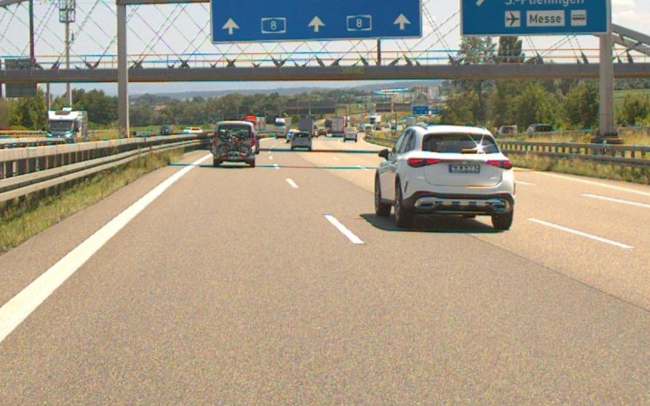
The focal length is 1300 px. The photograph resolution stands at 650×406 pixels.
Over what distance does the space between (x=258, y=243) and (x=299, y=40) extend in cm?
3893

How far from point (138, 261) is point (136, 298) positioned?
336 centimetres

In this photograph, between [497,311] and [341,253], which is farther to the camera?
[341,253]

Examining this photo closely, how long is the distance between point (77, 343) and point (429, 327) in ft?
9.41

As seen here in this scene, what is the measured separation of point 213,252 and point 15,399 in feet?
30.4

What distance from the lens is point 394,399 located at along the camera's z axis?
7.69 meters

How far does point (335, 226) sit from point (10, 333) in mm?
12134

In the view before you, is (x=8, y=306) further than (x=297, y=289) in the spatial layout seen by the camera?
No

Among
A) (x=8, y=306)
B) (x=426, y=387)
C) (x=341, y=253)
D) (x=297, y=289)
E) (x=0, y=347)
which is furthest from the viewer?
(x=341, y=253)

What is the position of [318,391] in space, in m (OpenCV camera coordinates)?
(-0.04, 1.09, 7.91)

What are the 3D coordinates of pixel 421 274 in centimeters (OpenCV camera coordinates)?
(107, 76, 1459)

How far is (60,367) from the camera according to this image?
8526 millimetres

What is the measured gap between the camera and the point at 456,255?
17.1m

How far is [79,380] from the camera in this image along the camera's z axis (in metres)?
8.04

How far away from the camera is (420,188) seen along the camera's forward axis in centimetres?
1966

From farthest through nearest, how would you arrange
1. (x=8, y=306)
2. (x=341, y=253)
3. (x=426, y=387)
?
(x=341, y=253)
(x=8, y=306)
(x=426, y=387)

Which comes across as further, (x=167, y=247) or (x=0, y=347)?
(x=167, y=247)

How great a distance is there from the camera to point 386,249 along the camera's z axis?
17.8 metres

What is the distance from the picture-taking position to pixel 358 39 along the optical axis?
56707mm

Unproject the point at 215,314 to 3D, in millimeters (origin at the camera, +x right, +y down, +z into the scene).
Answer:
(-947, 911, 11199)

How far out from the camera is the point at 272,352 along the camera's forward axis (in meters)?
9.23

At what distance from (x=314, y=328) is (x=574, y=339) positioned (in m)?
2.02

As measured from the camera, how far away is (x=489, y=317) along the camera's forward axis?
11378mm
